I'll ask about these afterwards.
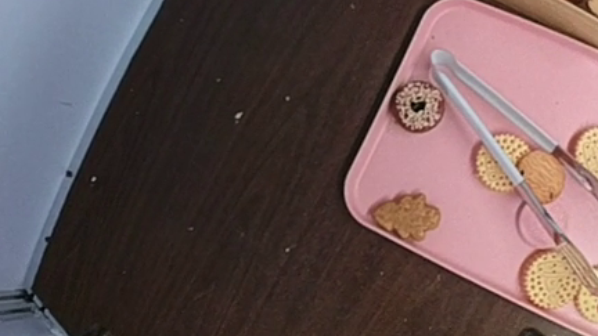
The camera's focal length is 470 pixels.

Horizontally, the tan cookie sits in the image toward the right.
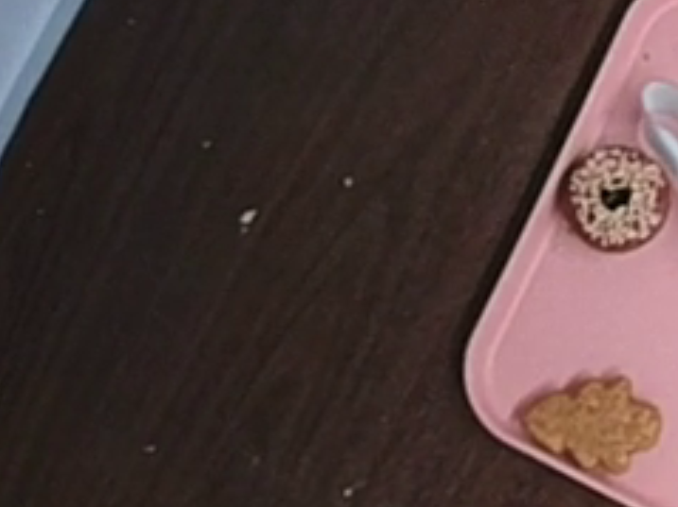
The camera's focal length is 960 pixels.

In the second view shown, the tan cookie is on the right.
